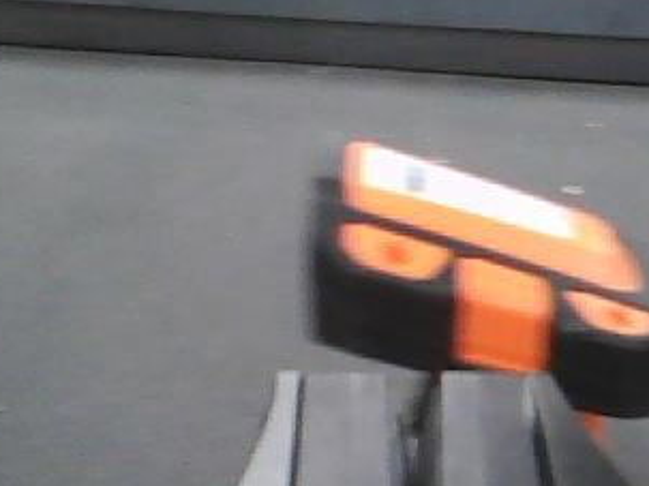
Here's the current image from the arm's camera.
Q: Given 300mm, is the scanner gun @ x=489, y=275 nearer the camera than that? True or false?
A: true
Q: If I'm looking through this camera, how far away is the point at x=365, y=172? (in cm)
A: The point at x=365, y=172 sits about 27cm away.
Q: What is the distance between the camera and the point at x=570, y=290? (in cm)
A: Roughly 26cm.
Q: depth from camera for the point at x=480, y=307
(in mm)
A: Around 255mm.
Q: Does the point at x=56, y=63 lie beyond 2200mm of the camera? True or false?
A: false
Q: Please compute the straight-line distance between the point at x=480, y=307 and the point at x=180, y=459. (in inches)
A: approx 9in
